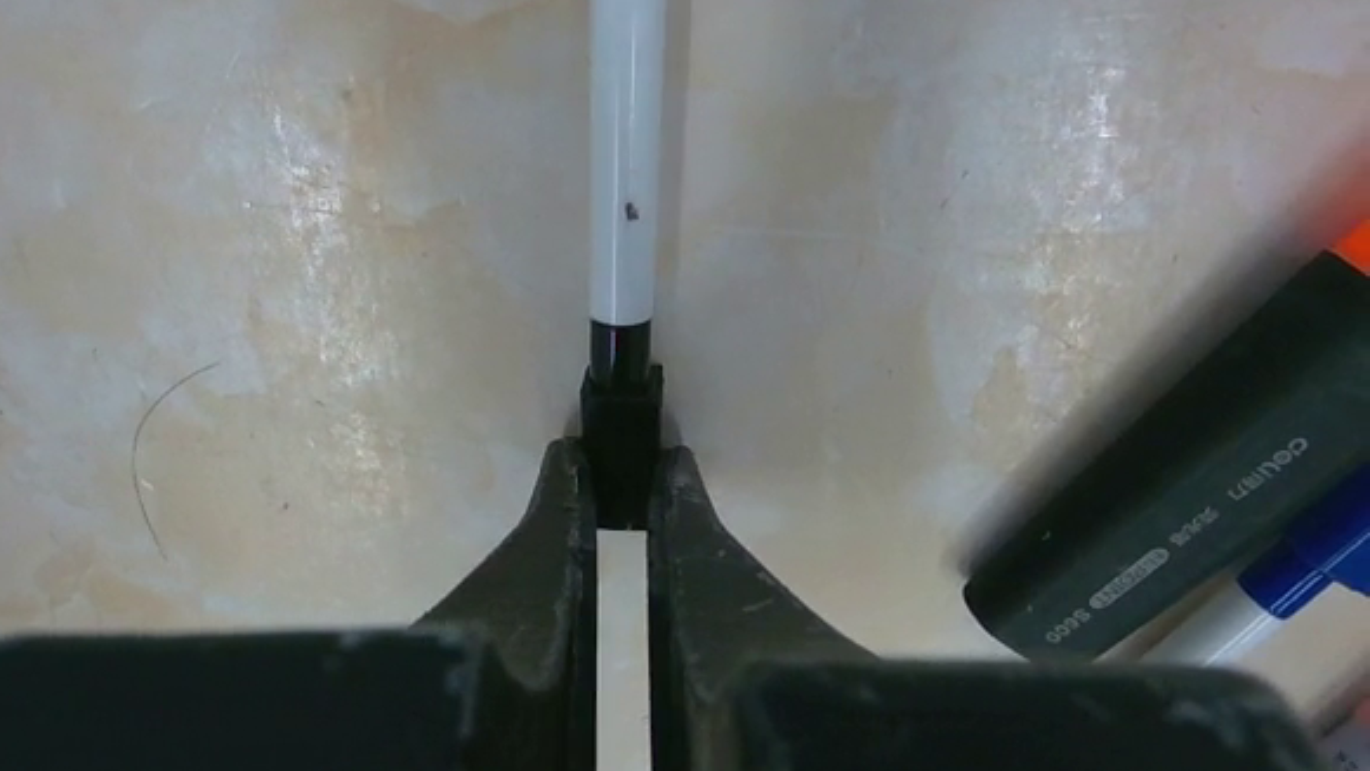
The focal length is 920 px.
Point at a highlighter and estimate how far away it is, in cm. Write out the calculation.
Position in the image: (1180, 505)
Endpoints: (1141, 413), (1257, 546)
Apparent size = √((1257 − 1141)² + (546 − 413)²) = 176 px
Real size ≈ 2.6 cm
Depth = focal length × real size / apparent size = 920 × 2.6 / 176 = 13.6 cm
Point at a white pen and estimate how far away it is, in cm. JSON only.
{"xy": [630, 69], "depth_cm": 12.0}
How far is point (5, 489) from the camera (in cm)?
16.5
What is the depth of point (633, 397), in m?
0.14
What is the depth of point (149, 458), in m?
0.16
